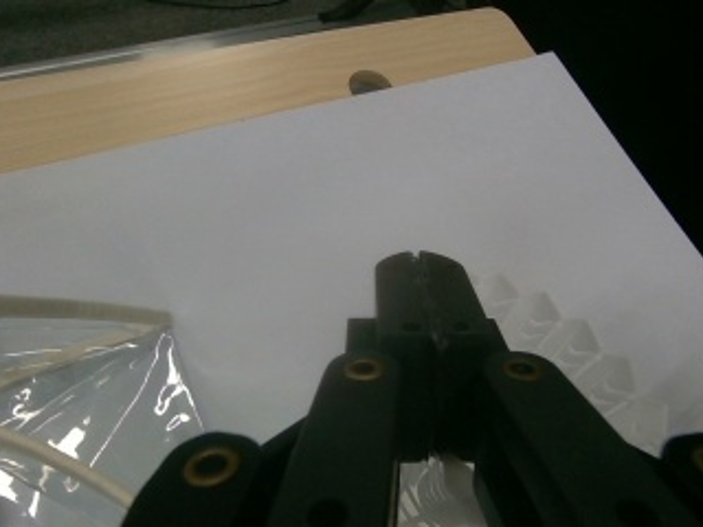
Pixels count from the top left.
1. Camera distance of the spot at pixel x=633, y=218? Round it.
0.50m
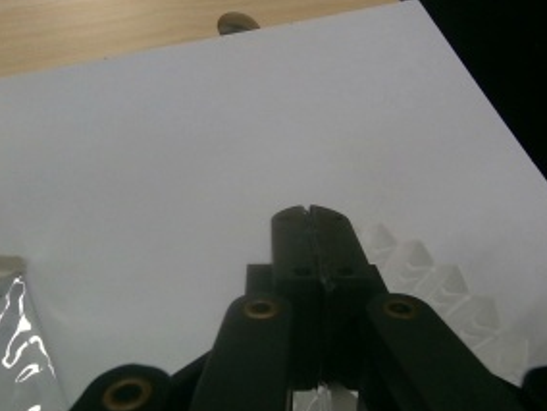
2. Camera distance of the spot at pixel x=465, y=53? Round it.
0.58m
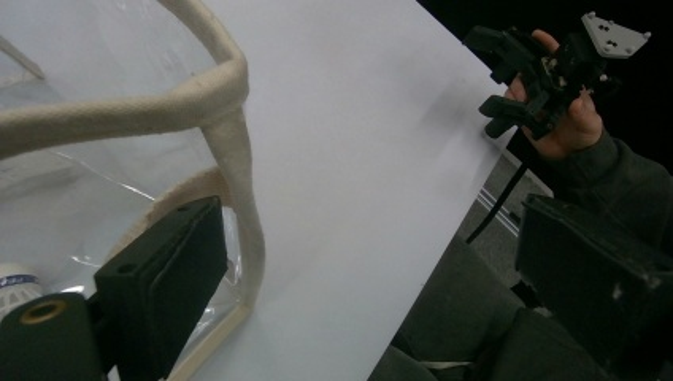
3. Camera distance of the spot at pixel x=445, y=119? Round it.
0.46m
